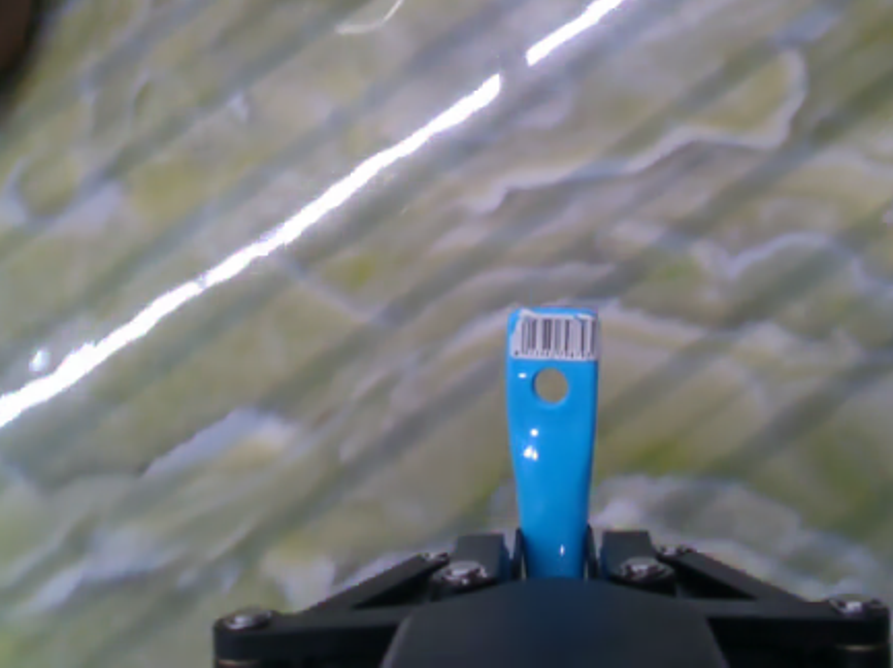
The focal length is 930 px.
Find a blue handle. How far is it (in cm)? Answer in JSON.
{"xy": [553, 330], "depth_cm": 16.3}
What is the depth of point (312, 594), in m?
0.342
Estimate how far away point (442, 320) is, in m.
0.357
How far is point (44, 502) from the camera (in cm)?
35.9
